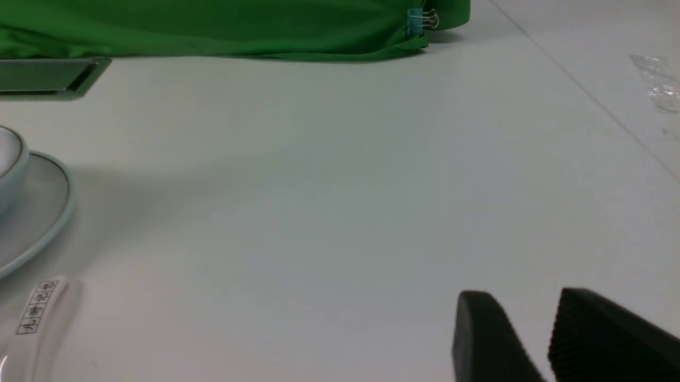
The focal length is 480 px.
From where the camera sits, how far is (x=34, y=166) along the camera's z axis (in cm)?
37.9

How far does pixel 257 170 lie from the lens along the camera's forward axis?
41.4cm

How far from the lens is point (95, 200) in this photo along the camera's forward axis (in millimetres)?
377

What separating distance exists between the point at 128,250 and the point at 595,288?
309 millimetres

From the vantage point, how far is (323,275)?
1.032 ft

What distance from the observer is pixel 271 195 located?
385 mm

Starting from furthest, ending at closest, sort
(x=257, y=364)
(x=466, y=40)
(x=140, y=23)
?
(x=466, y=40) > (x=140, y=23) > (x=257, y=364)

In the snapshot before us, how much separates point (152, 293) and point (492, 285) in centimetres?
21.4

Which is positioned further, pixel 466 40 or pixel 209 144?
pixel 466 40

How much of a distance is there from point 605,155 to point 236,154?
334 millimetres

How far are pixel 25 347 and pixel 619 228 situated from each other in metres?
0.390

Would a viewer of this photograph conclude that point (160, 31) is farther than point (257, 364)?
Yes

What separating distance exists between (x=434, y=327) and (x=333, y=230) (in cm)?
10.6

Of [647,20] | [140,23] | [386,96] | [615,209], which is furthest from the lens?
[647,20]

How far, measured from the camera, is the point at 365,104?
51.8 cm

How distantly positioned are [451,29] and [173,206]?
52.0 centimetres

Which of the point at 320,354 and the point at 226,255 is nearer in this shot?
the point at 320,354

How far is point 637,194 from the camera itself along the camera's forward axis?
1.279 feet

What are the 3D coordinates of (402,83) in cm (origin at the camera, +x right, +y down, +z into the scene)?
(6.1, -13.6, 56.4)

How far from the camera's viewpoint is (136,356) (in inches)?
10.43

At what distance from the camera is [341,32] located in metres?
0.620

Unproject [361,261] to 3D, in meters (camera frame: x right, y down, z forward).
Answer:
(0.008, 0.042, 0.326)

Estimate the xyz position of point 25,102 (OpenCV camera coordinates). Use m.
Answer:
(-0.342, -0.103, 0.509)
